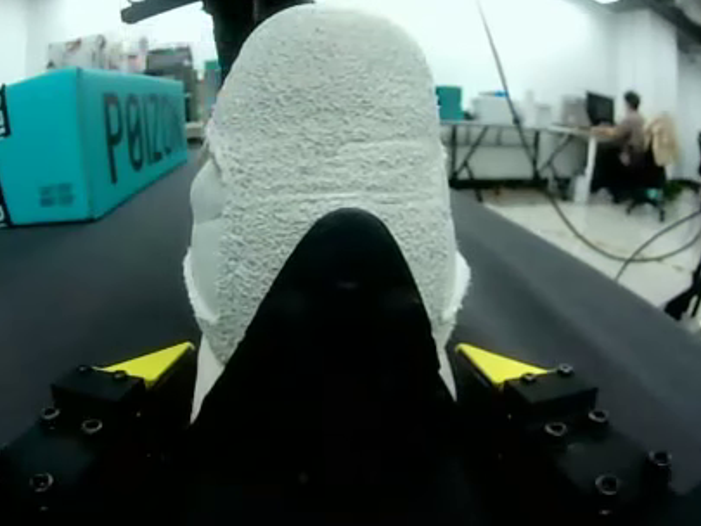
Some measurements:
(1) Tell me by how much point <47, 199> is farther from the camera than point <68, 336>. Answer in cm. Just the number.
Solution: 13.8
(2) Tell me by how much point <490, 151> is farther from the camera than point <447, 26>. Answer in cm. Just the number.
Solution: 54.7
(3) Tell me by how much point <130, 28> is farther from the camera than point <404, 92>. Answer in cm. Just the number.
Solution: 220.9
